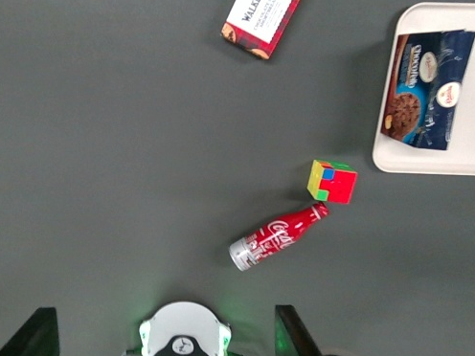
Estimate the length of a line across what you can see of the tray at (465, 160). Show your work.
Physical span ≈ 26.1 cm
Edges: (432, 173), (438, 3)
Apparent span = sqrt((438 - 432)^2 + (173 - 3)^2) = 170 px
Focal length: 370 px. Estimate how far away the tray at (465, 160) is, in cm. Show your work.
Depth = focal length * physical span / apparent span = 370 * 26.1 / 170 = 56.8 cm
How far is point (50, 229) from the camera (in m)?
0.68
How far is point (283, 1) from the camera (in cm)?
52.9
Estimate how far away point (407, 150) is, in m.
0.61
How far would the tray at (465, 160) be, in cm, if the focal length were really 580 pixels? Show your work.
Depth = focal length * physical span / apparent span = 580 * 26.1 / 170 = 89.0 cm
